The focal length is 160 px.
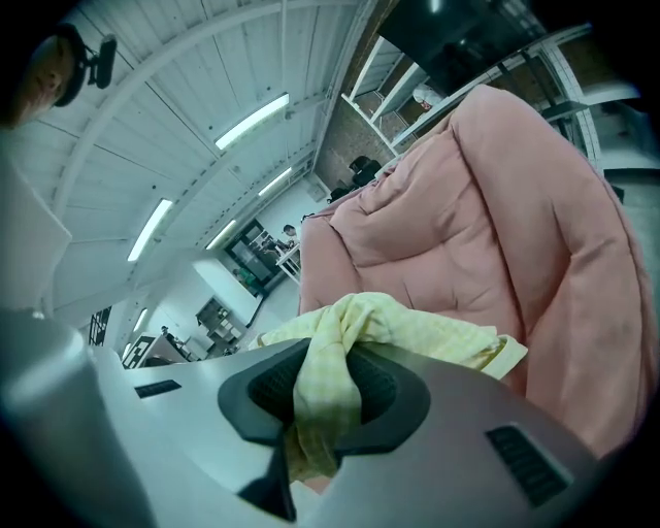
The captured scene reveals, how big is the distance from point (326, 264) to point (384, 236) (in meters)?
0.174

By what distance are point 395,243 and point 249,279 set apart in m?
5.418

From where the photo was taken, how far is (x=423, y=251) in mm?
291

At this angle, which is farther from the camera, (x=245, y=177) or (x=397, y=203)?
(x=245, y=177)

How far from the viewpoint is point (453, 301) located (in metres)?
0.241

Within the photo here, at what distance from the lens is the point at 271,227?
4.469m

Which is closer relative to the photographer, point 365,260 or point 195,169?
point 365,260

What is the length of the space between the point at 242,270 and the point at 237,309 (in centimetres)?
146.7

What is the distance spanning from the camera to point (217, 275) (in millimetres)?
4033

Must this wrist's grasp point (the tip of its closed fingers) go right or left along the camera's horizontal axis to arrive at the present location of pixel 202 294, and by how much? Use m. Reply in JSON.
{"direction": "left", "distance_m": 3.338}

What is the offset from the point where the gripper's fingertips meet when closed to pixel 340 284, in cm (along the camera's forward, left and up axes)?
(30.4, -4.0, -1.0)

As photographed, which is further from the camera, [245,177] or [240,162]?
[245,177]

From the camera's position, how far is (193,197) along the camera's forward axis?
83.78 inches

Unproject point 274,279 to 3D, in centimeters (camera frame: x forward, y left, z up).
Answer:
(494.9, 176.6, -64.2)

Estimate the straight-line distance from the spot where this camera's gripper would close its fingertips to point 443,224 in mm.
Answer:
277

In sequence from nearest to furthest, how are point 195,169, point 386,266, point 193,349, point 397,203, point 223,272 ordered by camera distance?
point 397,203
point 386,266
point 195,169
point 193,349
point 223,272

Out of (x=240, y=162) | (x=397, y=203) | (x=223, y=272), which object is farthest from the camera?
(x=223, y=272)

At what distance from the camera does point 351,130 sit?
2732mm

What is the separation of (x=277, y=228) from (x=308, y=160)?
2431mm

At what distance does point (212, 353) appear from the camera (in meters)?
3.418

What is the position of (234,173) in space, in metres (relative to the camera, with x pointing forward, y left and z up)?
(2.840, 2.046, 1.894)

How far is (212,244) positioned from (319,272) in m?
4.873

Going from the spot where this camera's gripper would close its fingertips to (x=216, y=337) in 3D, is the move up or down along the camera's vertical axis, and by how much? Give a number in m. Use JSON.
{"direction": "down", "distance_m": 2.074}

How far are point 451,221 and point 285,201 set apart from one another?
4862 mm

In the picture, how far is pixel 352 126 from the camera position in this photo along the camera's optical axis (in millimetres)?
2611

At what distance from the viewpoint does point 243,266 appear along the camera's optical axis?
15.930ft

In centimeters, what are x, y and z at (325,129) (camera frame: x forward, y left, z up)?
(324.2, 7.8, 330.5)
